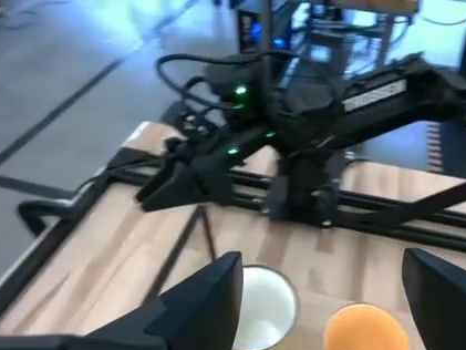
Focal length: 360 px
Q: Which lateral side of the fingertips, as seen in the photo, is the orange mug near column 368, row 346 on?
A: Right.
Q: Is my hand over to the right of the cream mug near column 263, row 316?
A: Yep.
